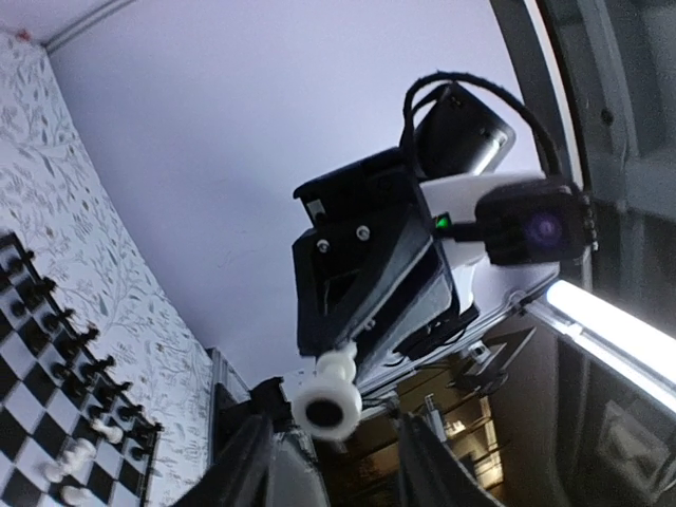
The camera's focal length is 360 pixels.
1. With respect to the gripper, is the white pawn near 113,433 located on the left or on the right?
To center on the white pawn near 113,433, the arm must translate left.
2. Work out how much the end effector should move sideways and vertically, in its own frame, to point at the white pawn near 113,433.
In the gripper's frame, pointing the fingers straight at the white pawn near 113,433 calls for a shift of 0.207 meters to the left and 0.182 meters down.
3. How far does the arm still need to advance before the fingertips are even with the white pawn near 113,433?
Moving straight along its axis, the tool tip reaches the level of the white pawn near 113,433 after 0.100 meters.
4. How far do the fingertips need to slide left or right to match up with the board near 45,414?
To line the gripper up with the board near 45,414, it needs to move 0.234 meters to the left.
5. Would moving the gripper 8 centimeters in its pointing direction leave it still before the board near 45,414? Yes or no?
No
